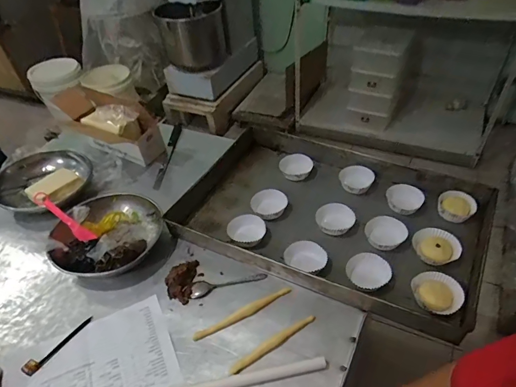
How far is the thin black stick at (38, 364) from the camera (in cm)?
69.7
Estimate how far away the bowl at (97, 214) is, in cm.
82.8
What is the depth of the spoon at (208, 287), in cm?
77.5
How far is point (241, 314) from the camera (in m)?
0.711
